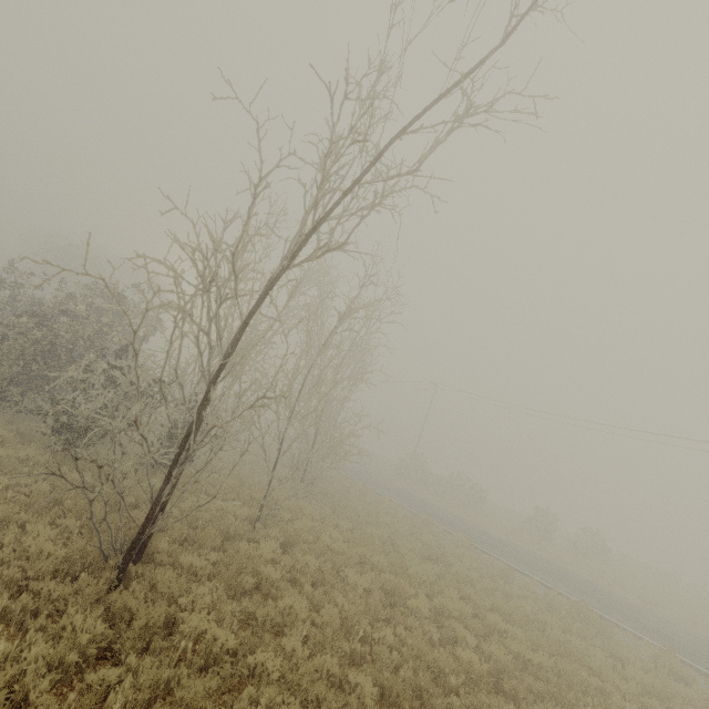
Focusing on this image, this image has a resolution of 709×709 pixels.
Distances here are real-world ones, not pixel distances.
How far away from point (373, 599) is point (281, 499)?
22.0 ft

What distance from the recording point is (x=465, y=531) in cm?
2169

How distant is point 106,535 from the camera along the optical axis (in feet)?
23.7

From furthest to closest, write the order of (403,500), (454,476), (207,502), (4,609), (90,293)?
(454,476)
(403,500)
(90,293)
(207,502)
(4,609)

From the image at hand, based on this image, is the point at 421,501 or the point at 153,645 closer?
the point at 153,645

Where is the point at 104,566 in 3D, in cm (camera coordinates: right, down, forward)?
(-452, 384, 642)

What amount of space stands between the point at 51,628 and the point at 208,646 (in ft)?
7.05

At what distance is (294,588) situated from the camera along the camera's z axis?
26.2 feet

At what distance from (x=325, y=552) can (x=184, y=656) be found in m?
5.10

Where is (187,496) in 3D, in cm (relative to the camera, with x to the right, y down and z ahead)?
(-534, 456, 1135)

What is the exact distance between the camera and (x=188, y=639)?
5.23m

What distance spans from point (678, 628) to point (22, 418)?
29.5m

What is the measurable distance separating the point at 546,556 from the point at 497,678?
1995 cm

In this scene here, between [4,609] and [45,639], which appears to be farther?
[4,609]

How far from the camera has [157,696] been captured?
15.3 ft

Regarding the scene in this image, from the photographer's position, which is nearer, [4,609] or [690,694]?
[4,609]

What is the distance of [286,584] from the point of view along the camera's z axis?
26.4ft

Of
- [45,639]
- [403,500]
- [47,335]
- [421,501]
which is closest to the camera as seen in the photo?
[45,639]

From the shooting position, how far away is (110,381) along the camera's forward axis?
11.8m

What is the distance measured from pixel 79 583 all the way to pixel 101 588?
0.83 m

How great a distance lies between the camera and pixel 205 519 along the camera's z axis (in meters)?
10.5

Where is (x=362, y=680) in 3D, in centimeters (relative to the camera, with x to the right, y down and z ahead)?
(13, 513, 557)
